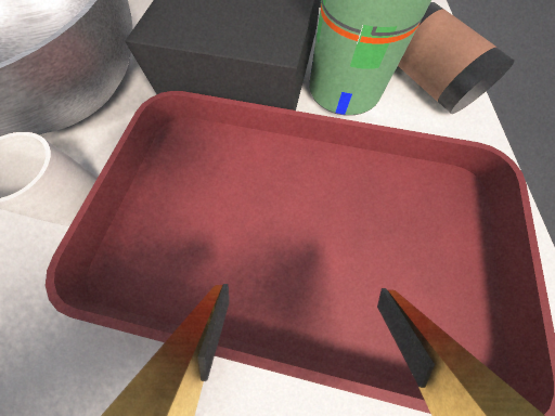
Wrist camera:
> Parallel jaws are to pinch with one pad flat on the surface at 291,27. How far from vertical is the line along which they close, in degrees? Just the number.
0
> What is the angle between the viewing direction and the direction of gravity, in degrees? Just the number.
21
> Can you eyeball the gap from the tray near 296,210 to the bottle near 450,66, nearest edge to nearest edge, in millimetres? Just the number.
42
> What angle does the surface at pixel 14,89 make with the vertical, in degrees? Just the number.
4
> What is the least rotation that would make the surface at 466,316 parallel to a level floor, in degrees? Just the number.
0
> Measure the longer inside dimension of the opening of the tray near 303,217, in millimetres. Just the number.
263
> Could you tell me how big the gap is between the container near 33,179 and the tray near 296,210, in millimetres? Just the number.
10
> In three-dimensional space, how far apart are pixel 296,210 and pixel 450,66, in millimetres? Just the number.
162
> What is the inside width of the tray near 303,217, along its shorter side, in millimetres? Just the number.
153
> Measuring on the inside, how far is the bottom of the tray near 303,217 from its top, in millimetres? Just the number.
23
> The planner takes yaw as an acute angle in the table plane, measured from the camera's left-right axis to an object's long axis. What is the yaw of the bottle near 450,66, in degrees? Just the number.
59
